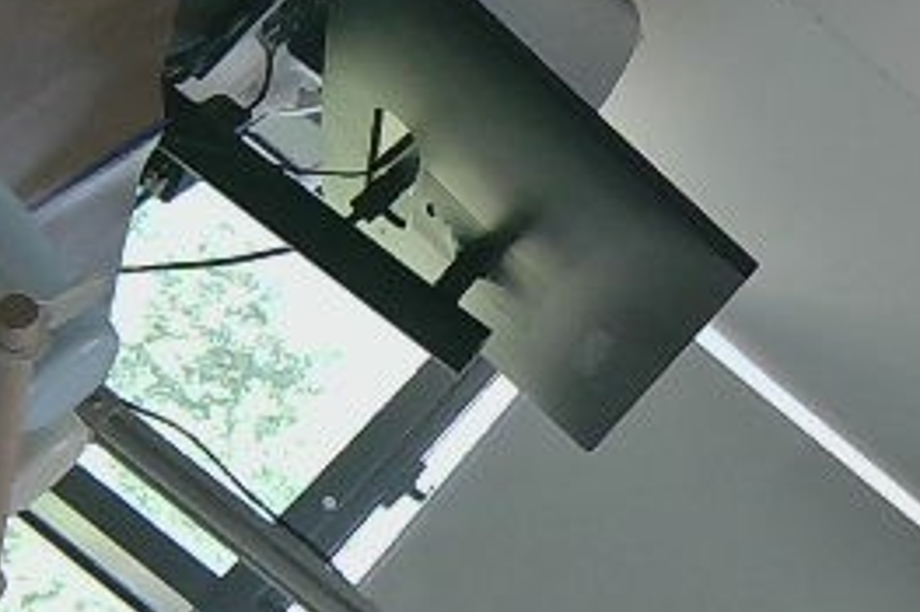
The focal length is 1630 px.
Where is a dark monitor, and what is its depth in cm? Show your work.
Position in the image: (466, 159)
Edge pixels: (325, 28), (672, 358)
Size in pixels = √((672 − 325)² + (358 − 28)²) = 479 px
Real size ≈ 31.8 cm
Distance = focal length × real size / size in pixels = 1630 × 31.8 / 479 = 108.2 cm
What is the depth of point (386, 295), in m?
1.145
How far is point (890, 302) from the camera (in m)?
2.634
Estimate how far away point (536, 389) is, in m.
1.322
